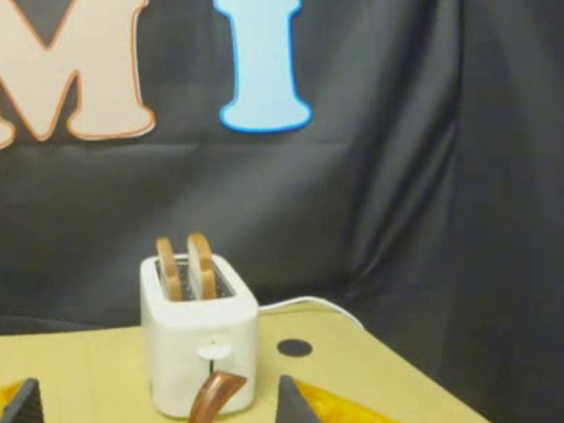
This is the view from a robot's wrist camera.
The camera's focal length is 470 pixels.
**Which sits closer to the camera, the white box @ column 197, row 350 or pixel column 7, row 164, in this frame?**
Looking at the white box @ column 197, row 350 and pixel column 7, row 164, what sits nearer the lens is the white box @ column 197, row 350.

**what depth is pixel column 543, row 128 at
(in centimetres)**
In this image, the depth of pixel column 543, row 128 is roughly 80.4 centimetres.

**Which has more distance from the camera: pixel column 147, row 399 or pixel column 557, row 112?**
From the camera's viewpoint, the farther of pixel column 557, row 112 and pixel column 147, row 399 is pixel column 557, row 112.

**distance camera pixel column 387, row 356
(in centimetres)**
Seen from the camera, pixel column 387, row 356 lies at a depth of 68.2 centimetres.

